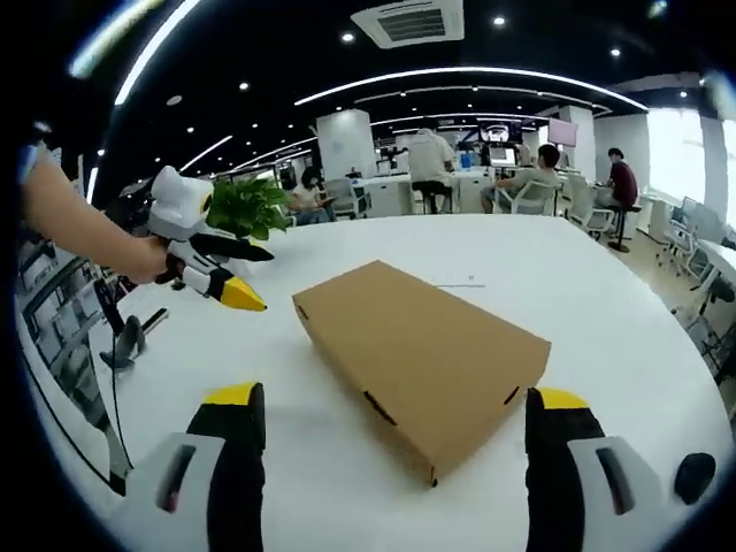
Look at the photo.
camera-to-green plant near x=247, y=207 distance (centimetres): 60
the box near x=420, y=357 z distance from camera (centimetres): 20
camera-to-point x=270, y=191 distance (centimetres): 65
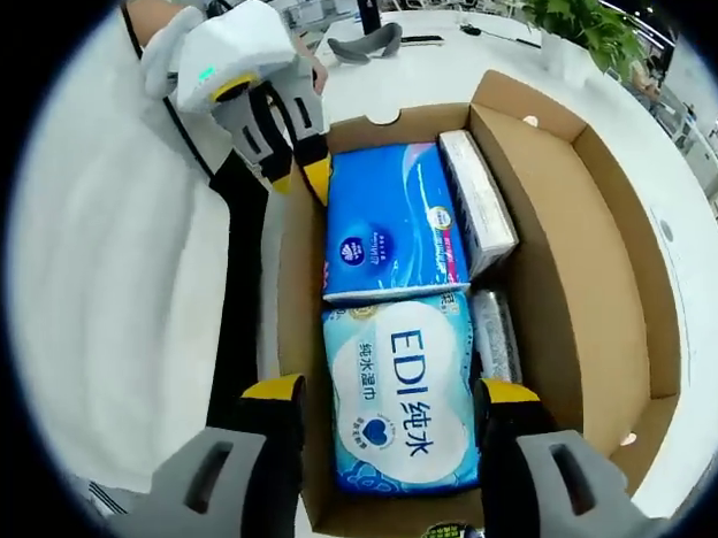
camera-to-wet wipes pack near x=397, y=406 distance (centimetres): 11
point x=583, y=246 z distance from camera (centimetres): 11
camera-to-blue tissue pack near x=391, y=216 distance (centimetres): 16
